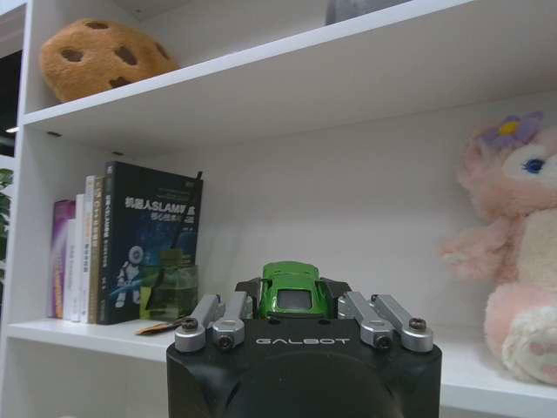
Distance from the point at (414, 172) to the point at (215, 14)?
(A) 785 mm (B) 536 mm (C) 366 mm
(B)
Find the distance between the point at (215, 14) and the camera.
(A) 2510 mm (B) 4678 mm (C) 1347 mm (D) 723 mm
(D)
Which one is less deep in the scene, the point at (214, 248) or the point at (414, 172)?
(A) the point at (214, 248) (B) the point at (414, 172)
(B)
Give me the depth of the point at (276, 253).
(A) 1137 mm (B) 611 mm
(B)
depth check: the point at (438, 187) vs the point at (149, 72), which is farther
(A) the point at (149, 72) (B) the point at (438, 187)
(A)
Distance of the point at (40, 384) from the lens?
(A) 574 mm (B) 1073 mm
(A)
How much distance lies between the point at (276, 253) and the point at (149, 72), point to point?
(A) 409 mm (B) 66 mm (C) 222 mm (D) 121 mm
(A)
